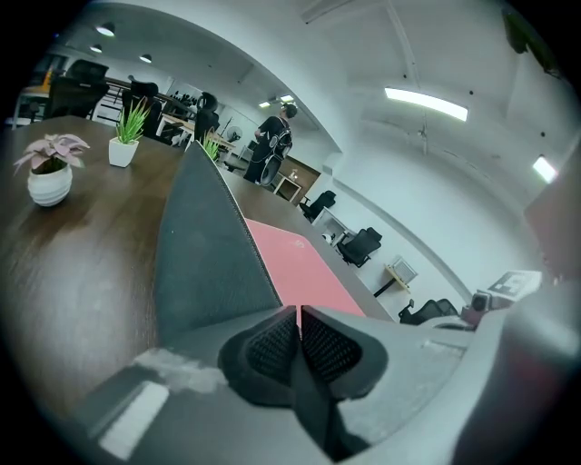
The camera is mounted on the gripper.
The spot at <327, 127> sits 2.33m from the camera.
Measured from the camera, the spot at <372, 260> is 2.37m away.
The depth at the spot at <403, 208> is 2.07m.
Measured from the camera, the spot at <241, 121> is 3.91m away.
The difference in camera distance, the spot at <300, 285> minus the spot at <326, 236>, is -2.18m.
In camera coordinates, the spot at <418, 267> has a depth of 1.81m.
